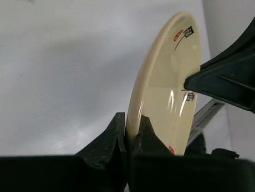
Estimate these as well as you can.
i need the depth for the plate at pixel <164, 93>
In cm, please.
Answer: The plate at pixel <164, 93> sits about 19.7 centimeters away.
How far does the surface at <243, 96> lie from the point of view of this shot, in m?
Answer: About 0.233 meters from the camera.
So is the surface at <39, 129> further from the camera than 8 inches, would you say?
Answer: Yes
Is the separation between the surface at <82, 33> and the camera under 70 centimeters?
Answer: Yes
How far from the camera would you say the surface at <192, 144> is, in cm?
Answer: Maybe 65.6 centimeters.
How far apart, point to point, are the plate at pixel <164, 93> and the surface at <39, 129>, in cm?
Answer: My estimate is 24.5 centimeters.
